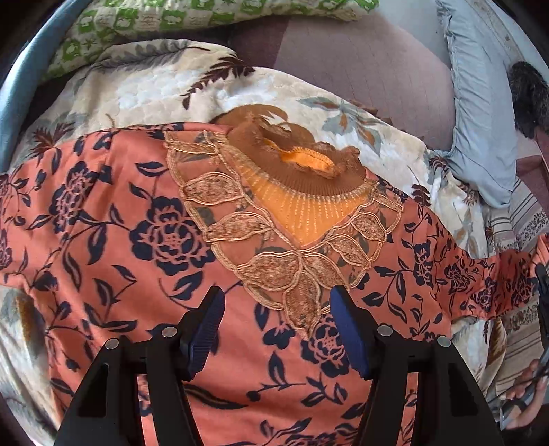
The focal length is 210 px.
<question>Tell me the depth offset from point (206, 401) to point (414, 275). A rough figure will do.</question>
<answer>4 inches.</answer>
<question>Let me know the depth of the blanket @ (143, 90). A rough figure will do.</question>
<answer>9 inches.</answer>
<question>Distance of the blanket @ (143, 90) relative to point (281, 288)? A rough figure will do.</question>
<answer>13 inches.</answer>
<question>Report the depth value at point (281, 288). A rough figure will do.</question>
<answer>7 inches.</answer>
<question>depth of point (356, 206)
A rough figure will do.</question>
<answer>9 inches.</answer>
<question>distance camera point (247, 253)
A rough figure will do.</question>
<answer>7 inches.</answer>
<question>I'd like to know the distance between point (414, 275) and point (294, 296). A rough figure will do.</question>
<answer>6 inches.</answer>
